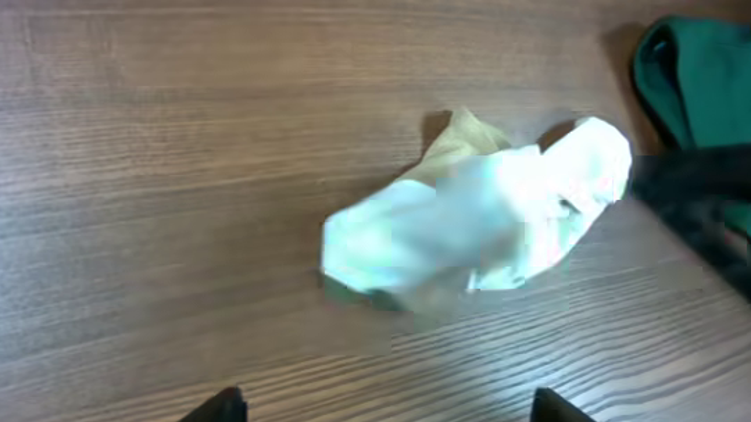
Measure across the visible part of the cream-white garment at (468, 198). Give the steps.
Actual size ≈ 13.2 cm
Edges: (429, 151), (532, 275)
Apparent size = √((532 - 429)² + (275 - 151)²) = 161 px
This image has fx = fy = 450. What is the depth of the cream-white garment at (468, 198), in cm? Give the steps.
Distance from the camera = focal length · actual size / apparent size = 450 · 13.2 / 161 = 36.9 cm
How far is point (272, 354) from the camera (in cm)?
29.8
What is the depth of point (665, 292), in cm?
44.9
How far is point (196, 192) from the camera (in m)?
0.28
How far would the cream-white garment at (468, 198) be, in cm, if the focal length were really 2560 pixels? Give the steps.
Distance from the camera = focal length · actual size / apparent size = 2560 · 13.2 / 161 = 209.9 cm
